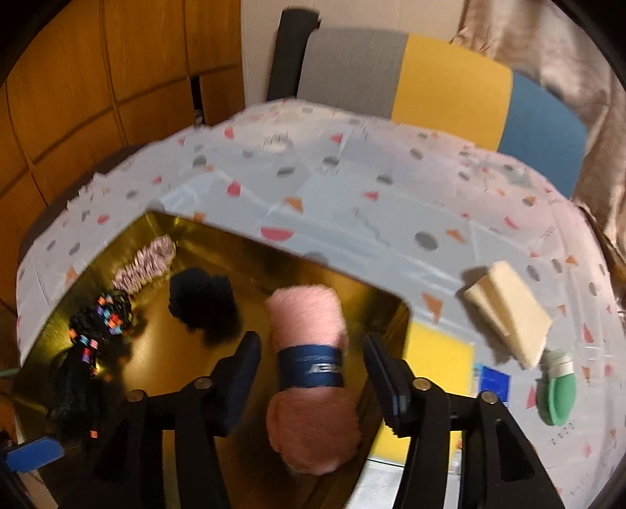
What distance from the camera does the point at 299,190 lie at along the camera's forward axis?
30.9cm

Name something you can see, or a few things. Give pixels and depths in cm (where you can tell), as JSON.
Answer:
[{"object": "navy band", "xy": [310, 367]}, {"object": "gold tray", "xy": [164, 352], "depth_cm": 16.7}, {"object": "beige folded sponge", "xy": [508, 313], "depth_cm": 16.0}, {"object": "yellow card", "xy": [438, 352], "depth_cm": 14.8}, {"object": "black scrunchie", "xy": [204, 301], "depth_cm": 16.9}, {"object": "pink satin scrunchie", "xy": [144, 262], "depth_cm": 20.5}]

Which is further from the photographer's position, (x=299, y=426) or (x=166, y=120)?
(x=166, y=120)

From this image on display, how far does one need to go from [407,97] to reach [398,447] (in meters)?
0.87

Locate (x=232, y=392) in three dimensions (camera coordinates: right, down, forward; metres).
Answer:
(-0.027, 0.040, 0.072)

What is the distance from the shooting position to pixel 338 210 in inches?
11.25

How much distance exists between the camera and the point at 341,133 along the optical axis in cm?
42.0

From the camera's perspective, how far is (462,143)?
0.55m

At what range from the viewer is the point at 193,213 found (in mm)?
276

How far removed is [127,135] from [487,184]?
116.5 cm

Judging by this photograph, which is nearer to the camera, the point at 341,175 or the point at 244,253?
the point at 244,253

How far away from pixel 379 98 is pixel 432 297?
2.442ft

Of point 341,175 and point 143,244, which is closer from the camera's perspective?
point 143,244

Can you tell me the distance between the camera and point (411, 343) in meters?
0.15

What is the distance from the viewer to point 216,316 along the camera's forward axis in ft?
0.60

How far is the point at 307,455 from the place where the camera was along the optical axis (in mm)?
100

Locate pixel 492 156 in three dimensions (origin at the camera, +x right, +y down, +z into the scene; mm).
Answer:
(521, -337, 484)

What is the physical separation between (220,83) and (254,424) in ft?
4.41
